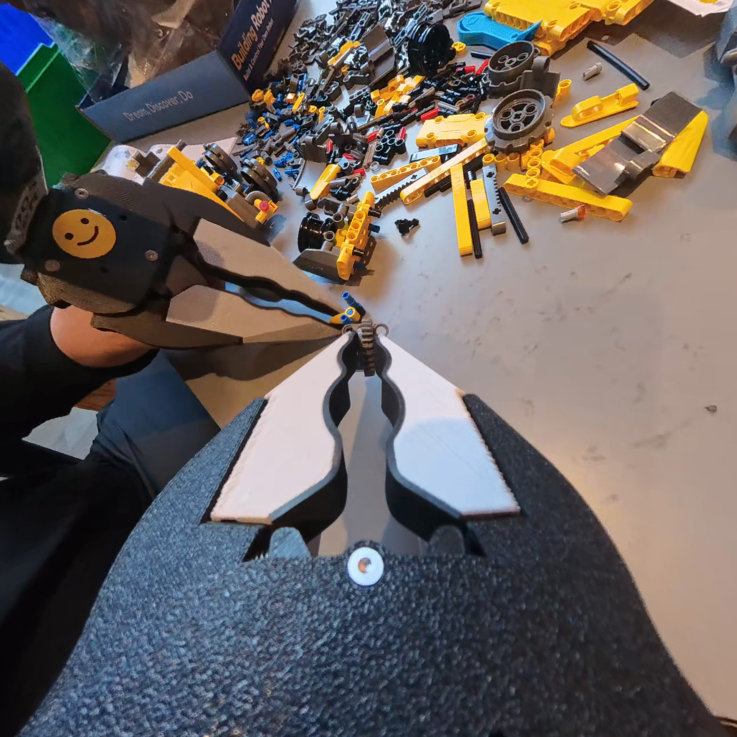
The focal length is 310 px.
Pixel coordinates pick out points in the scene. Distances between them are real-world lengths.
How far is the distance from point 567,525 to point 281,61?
53.2 cm

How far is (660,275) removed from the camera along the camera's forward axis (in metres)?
0.15

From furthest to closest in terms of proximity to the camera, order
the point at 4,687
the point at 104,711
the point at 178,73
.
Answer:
the point at 178,73, the point at 4,687, the point at 104,711

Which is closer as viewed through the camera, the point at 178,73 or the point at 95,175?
the point at 95,175

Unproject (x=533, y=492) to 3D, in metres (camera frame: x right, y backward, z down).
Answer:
(0.036, -0.068, 0.027)

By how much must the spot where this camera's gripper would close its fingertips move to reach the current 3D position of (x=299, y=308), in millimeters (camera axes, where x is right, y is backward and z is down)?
(-53, -85, -32)

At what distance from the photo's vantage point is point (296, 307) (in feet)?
0.79

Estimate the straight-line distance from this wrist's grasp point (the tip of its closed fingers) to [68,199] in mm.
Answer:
167

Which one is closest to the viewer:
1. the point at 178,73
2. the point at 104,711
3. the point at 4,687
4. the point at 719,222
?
the point at 104,711

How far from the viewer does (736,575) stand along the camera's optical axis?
0.365 feet

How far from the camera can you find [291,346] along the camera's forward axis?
0.760 ft

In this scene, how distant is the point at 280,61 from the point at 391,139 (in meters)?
0.25

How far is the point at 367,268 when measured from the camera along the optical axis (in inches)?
8.98

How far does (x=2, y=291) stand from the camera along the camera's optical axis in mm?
2149

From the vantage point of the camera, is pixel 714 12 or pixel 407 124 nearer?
pixel 714 12

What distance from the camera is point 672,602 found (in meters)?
0.12

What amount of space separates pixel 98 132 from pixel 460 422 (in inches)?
31.44

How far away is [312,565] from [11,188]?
16.4 centimetres

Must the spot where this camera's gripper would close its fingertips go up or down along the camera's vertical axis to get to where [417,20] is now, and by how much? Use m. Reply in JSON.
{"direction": "up", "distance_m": 0.309}

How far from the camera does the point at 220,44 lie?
1.135 ft

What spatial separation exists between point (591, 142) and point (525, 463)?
8.40 inches

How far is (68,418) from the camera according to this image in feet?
5.11

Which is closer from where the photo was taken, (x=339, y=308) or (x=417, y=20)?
(x=339, y=308)

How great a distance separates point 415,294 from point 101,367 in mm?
241

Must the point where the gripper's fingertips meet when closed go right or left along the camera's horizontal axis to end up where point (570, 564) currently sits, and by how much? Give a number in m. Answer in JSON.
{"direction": "right", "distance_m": 0.037}

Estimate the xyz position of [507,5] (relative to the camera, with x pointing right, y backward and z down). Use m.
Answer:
(0.108, -0.241, -0.282)

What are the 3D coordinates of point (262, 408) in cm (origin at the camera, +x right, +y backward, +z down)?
(-3.1, -9.1, 1.2)
